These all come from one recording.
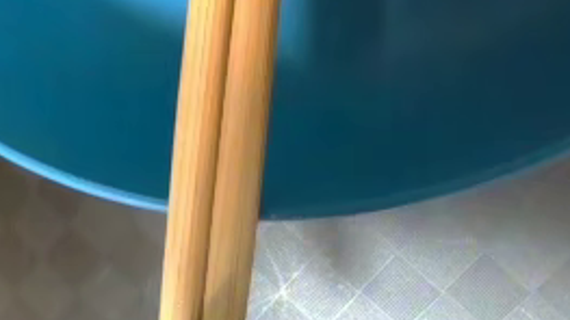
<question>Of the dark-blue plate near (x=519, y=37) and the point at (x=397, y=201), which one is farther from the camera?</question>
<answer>dark-blue plate near (x=519, y=37)</answer>
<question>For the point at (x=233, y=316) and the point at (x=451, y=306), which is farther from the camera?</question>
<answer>point at (x=451, y=306)</answer>
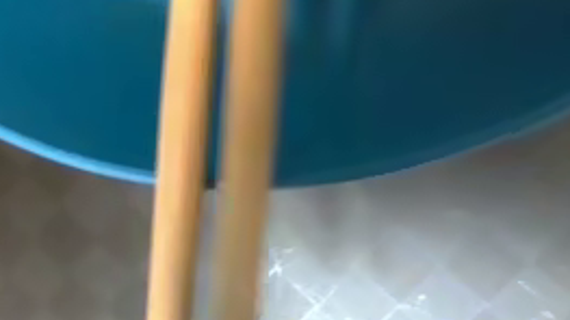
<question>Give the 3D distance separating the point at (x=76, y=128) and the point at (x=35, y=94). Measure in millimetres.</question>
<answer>12</answer>
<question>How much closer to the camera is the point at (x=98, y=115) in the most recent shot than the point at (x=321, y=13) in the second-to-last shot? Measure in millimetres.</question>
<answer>28</answer>
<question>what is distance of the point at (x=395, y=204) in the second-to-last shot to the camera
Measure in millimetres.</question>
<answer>101</answer>
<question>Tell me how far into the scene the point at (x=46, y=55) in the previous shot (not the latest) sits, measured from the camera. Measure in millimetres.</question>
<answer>137</answer>
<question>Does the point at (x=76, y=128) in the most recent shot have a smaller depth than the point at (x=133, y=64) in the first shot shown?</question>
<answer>Yep</answer>
